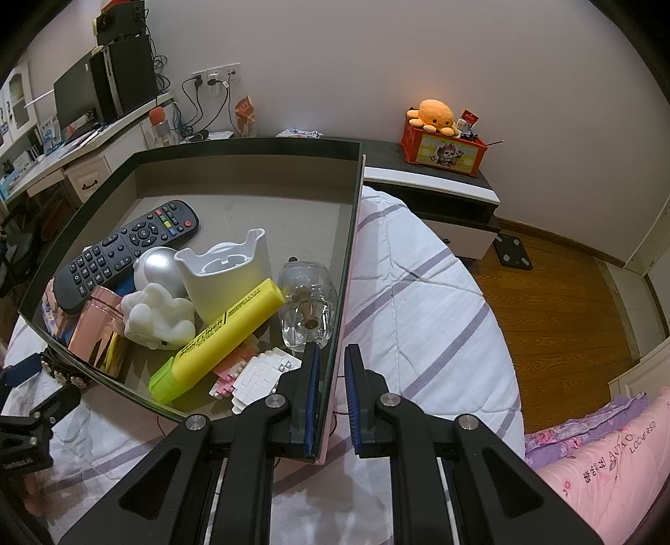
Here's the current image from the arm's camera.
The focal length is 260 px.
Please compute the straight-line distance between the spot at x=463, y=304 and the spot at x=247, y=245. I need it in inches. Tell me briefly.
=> I get 6.2 in.
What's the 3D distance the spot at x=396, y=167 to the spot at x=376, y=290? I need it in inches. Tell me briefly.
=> About 34.6 in.
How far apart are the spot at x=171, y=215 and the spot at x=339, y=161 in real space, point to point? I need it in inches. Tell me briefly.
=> Looks like 6.4 in.
